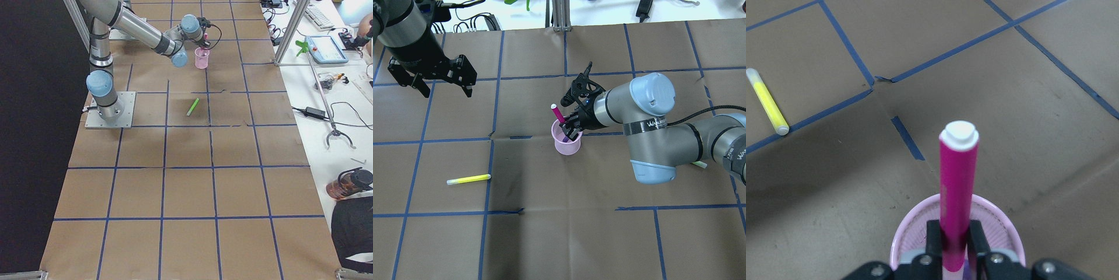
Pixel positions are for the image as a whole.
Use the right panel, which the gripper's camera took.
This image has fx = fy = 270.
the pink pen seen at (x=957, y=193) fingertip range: 2in
